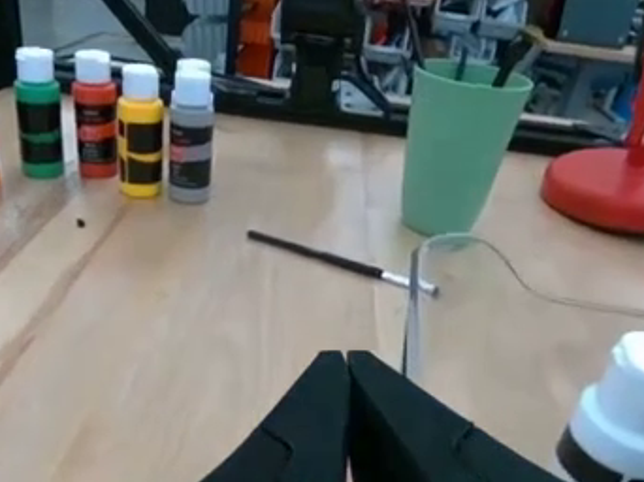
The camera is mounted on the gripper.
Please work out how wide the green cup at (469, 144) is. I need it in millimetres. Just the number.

70

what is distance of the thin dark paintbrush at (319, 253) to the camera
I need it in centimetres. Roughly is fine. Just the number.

44

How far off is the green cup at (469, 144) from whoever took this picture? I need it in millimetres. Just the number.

441

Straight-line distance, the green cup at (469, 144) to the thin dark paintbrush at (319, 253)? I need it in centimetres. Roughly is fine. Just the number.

13

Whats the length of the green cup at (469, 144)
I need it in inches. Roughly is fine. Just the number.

5

